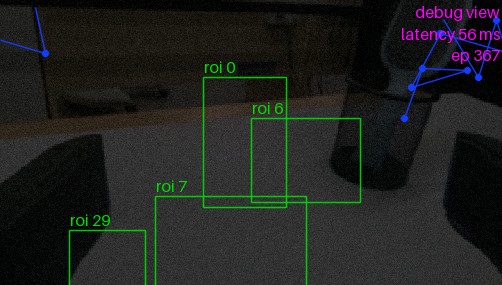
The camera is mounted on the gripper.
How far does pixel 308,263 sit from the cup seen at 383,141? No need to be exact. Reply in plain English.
A straight line from the cup seen at 383,141 to pixel 308,263 would be 6 in long.
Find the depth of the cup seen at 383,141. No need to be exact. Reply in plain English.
Seen from the camera, the cup seen at 383,141 lies at a depth of 13 in.
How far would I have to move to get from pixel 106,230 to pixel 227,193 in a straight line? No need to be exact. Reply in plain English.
Straight-line distance, pixel 106,230 to pixel 227,193: 4 in.
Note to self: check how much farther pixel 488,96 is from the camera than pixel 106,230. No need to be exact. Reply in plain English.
The additional distance from the camera to pixel 488,96, beyond pixel 106,230, is 33 in.
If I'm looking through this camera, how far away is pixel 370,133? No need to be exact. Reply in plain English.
The depth of pixel 370,133 is 13 in.
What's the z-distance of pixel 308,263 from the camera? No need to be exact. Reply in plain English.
The camera depth at pixel 308,263 is 10 in.
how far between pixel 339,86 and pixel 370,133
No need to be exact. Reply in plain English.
Measured in 3D, the distance from pixel 339,86 to pixel 370,133 is 64 in.
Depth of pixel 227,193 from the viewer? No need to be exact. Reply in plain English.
The depth of pixel 227,193 is 13 in.
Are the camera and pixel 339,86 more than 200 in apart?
Nope.
